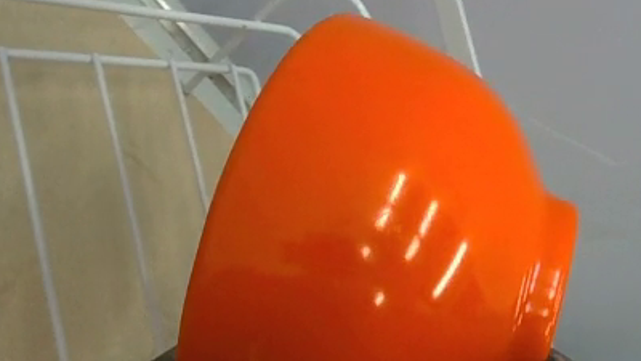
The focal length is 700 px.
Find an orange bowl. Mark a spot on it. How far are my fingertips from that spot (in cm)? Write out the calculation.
Where the fingertips would meet: at (365, 356), depth ≈ 14.6 cm
Orange bowl: at (390, 239), depth ≈ 11.1 cm
Forward = object depth - fingertip depth = 11.1 - 14.6 = -3.5 cm
Right of the fingertips ≈ 0.5 cm
Down from the fingertips ≈ -2.7 cm
Straight-line distance = √(forward² + right² + down²) = √((-3.5)² + 0.5² + (-2.7)²) = 4.4 cm
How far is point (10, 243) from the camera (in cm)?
22.6
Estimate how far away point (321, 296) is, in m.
0.109
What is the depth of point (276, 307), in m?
0.108
